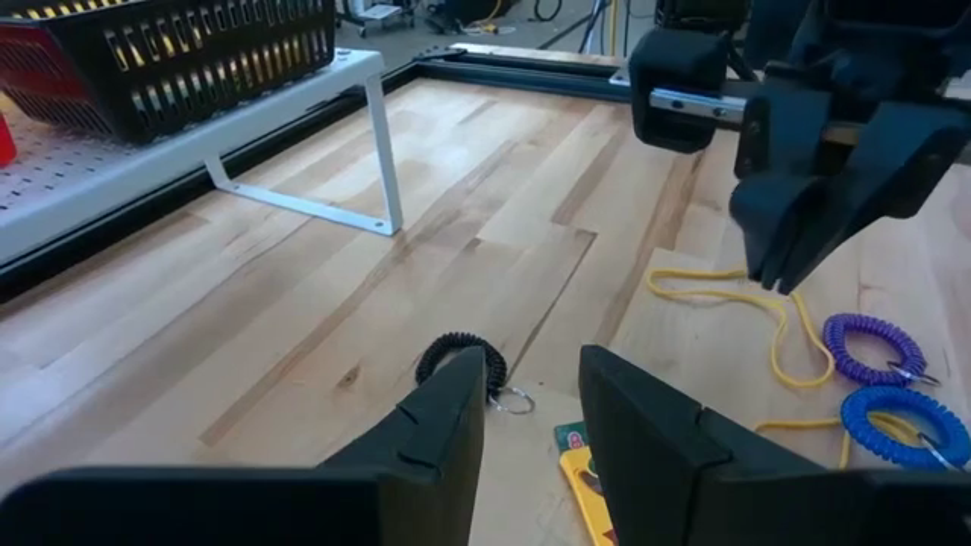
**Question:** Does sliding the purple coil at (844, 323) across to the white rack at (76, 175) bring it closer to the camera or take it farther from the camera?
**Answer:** Closer

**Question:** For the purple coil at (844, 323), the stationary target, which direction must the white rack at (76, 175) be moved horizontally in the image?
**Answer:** Right

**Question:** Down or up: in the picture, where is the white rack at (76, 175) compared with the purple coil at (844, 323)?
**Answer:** Up

